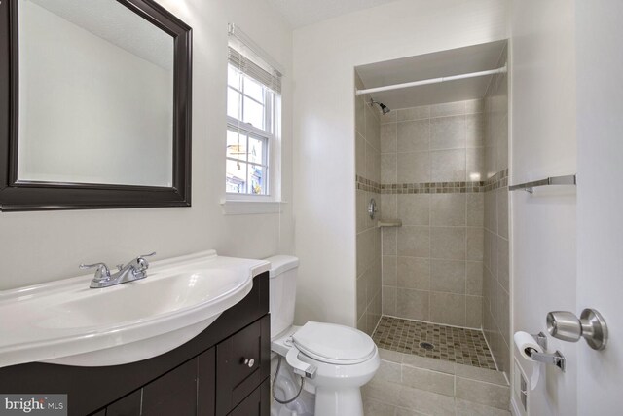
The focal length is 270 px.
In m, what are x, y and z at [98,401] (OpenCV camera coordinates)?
(-0.45, 0.41, 0.57)

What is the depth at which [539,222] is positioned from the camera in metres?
1.11

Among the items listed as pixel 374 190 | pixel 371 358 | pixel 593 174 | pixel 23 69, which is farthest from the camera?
pixel 374 190

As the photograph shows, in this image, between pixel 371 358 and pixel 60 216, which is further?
pixel 371 358

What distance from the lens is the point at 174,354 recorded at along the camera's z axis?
0.72 meters

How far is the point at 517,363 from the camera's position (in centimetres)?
142

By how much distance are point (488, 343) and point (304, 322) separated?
59.9 inches

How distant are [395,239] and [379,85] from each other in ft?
4.84

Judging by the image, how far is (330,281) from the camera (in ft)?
6.50

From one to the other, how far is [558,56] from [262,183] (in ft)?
5.06

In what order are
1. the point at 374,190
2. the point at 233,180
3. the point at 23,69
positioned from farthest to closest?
the point at 374,190 → the point at 233,180 → the point at 23,69

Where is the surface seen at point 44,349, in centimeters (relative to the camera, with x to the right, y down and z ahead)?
(-47, 25, 48)

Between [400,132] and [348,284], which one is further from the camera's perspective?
[400,132]

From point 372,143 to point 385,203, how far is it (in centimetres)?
69

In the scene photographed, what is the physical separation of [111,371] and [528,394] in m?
1.64

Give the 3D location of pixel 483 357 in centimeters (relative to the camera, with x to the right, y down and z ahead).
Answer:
(129, 111, 205)

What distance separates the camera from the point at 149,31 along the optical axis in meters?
1.10

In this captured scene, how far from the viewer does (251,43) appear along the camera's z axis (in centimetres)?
163

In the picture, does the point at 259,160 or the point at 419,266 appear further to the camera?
the point at 419,266

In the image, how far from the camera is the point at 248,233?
1.63 metres

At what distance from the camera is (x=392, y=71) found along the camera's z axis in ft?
6.61

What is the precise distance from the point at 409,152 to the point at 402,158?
0.28 ft

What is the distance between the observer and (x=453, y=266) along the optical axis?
8.57 ft
